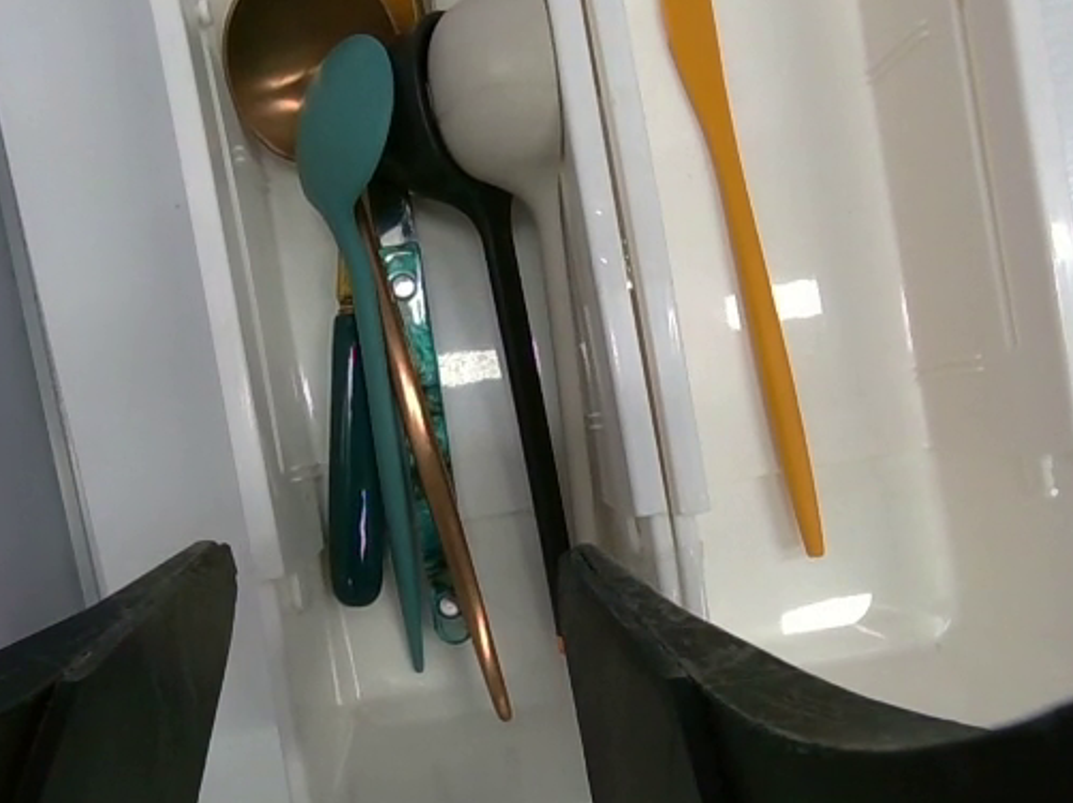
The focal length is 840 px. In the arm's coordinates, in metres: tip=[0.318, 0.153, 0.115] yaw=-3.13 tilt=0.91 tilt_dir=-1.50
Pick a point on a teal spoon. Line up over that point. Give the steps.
Teal spoon: pixel (347, 109)
Spot straight below the gripper: (433, 527)
Error right in the picture ≈ -0.018 m
Error up in the picture ≈ 0.105 m
Picture right, in the arm's axes = (cos(yaw), sin(yaw)) = (cos(-3.13), sin(-3.13)) = (-1.000, -0.012)
Picture up, in the arm's axes = (-sin(yaw), cos(yaw)) = (0.012, -1.000)
Move = error right × picture right + error up × picture up = -0.018 × (-1.000, -0.012) + 0.105 × (0.012, -1.000) = (0.019, -0.105) m
Target = tip + move = (0.318, 0.153) + (0.019, -0.105) = (0.337, 0.048) m
Length of the move = √(0.019² + (-0.105)²) = 0.107 m
Lined up before moving (within 0.02 m)? 0.107 ≥ 0.02, so no
